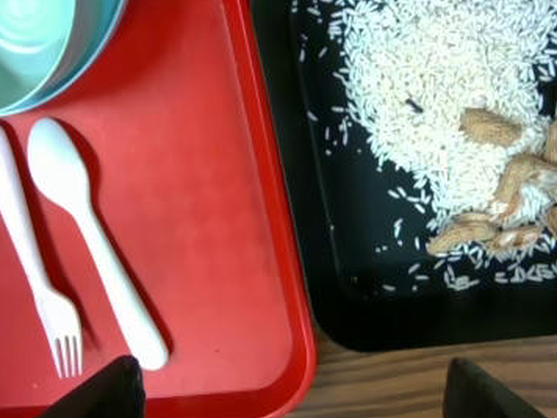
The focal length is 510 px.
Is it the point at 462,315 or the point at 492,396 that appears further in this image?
the point at 462,315

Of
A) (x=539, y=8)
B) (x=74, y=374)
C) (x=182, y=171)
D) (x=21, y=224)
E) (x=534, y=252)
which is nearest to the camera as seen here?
(x=539, y=8)

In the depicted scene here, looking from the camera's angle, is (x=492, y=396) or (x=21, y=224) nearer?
(x=492, y=396)

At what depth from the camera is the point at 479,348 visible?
273 mm

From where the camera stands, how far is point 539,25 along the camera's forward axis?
8.77 inches

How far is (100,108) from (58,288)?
11.5cm

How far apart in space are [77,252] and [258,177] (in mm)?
121

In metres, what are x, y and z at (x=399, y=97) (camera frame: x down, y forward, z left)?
(-0.053, 0.241, -0.058)

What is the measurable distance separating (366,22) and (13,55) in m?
0.190

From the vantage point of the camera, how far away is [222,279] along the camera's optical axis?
28.9 cm

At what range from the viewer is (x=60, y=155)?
0.926 ft

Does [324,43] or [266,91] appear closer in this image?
[266,91]

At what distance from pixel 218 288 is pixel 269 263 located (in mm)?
35

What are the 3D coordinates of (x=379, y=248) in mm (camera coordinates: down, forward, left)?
(20, 266, -53)

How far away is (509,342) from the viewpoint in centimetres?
26.8

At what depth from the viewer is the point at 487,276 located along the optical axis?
25.8 cm

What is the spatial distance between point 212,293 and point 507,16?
0.208m

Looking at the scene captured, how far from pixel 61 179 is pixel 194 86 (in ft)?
0.305

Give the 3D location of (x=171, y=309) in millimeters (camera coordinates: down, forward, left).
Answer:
(58, 301, 62)

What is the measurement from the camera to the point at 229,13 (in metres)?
0.248

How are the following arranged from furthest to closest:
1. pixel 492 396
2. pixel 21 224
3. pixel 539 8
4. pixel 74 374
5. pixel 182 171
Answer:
pixel 74 374, pixel 21 224, pixel 182 171, pixel 539 8, pixel 492 396

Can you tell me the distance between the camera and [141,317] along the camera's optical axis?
300mm

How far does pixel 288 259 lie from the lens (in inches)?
10.65
